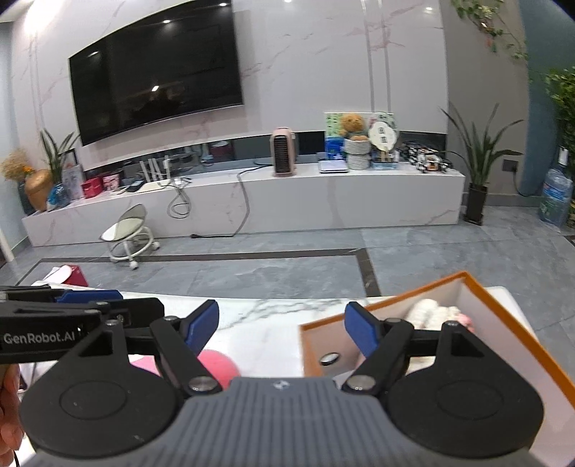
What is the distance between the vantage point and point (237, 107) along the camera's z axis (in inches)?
54.59

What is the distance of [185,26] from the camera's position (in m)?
1.045

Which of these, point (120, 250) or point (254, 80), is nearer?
point (254, 80)

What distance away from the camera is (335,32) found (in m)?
1.118

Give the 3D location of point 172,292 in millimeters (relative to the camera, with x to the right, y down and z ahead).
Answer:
(-489, 223, 1113)

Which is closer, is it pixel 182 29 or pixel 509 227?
pixel 182 29

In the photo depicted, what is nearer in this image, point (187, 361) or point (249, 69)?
point (187, 361)

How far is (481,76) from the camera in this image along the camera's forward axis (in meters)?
1.098

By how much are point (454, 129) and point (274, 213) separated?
1.244 meters

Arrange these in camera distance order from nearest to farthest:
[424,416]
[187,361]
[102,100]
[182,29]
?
[424,416] < [187,361] < [182,29] < [102,100]

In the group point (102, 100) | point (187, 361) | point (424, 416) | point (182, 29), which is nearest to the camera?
point (424, 416)

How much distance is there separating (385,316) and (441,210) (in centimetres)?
135.4

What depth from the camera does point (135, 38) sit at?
3.493 feet

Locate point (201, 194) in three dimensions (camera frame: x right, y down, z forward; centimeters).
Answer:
(-43.8, -25.6, 139.1)

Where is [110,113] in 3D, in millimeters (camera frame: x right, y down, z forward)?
(-1101, -817, 1313)

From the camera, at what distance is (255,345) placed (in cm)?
36.0

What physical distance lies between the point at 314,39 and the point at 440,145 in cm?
97.5

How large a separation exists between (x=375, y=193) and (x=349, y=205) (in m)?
0.155

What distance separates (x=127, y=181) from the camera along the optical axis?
1.652 metres

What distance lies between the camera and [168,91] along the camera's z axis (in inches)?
49.37

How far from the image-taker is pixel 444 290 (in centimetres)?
27.1

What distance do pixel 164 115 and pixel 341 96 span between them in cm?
100.9

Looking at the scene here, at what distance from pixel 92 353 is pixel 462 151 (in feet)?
6.200
